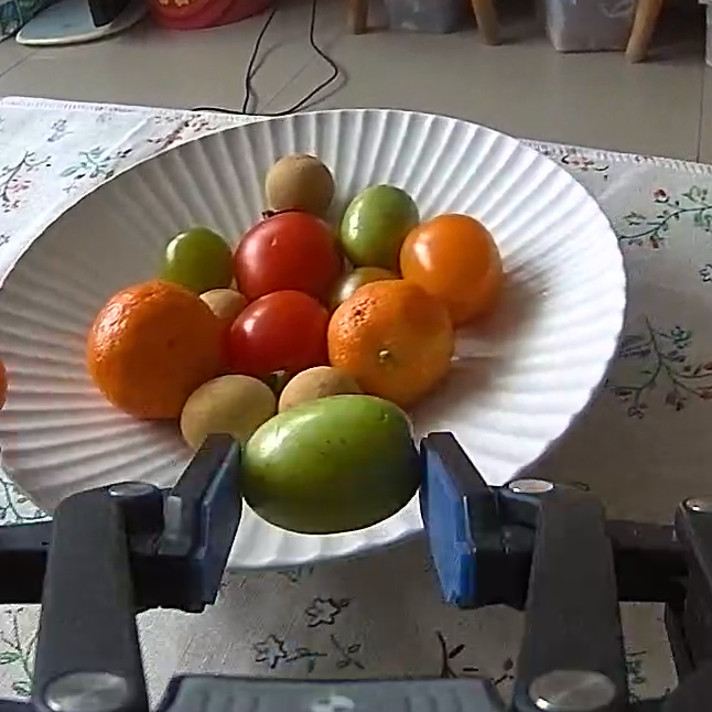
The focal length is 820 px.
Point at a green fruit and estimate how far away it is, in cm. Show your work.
Location: (331, 463)
Edge pixels: (316, 396), (341, 534)
Span in pixels = √((341 − 316)² + (534 − 396)²) = 140 px
Physical span ≈ 2.4 cm
Distance from the camera = focal length × physical span ÷ span in pixels = 820 × 2.4 ÷ 140 = 14.1 cm
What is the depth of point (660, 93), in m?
1.034
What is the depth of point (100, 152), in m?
0.415
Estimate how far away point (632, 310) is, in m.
0.283
